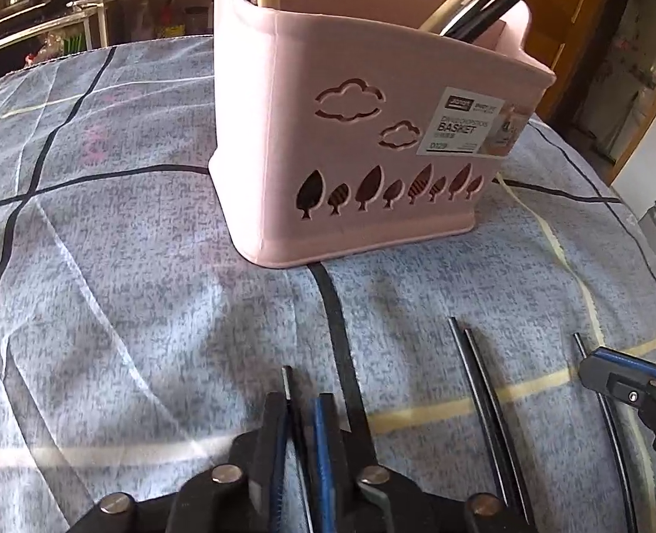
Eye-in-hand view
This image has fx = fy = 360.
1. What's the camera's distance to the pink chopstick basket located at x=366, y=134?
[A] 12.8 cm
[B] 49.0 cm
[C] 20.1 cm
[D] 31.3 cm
[A] 12.8 cm
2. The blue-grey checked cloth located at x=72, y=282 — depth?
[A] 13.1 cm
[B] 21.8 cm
[A] 13.1 cm
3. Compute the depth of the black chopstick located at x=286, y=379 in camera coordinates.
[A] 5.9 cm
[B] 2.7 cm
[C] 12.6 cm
[C] 12.6 cm
